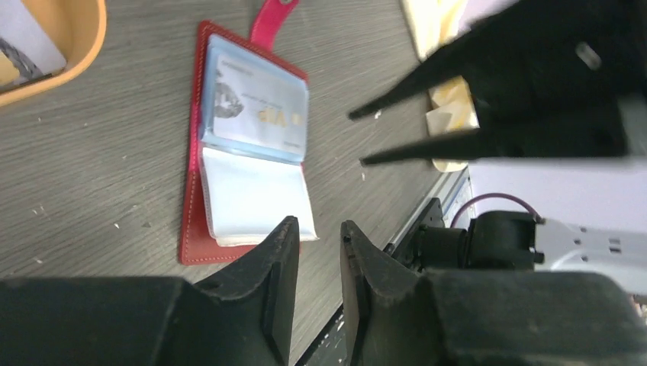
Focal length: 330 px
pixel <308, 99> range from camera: 30 cm
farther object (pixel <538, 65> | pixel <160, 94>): pixel <160, 94>
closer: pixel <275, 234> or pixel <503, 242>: pixel <275, 234>
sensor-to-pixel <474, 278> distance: 3 cm
